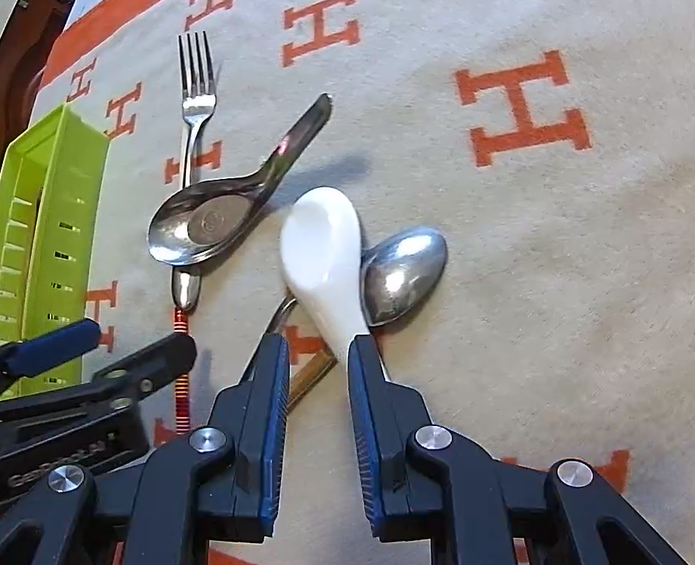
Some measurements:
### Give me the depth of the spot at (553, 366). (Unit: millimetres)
Looks like 145 millimetres.

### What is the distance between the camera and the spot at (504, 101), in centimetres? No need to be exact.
17 centimetres.

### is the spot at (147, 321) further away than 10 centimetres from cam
yes

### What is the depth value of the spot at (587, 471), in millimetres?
Approximately 71 millimetres.

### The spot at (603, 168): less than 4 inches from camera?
no

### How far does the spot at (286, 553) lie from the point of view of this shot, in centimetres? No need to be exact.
Depth: 18 centimetres.

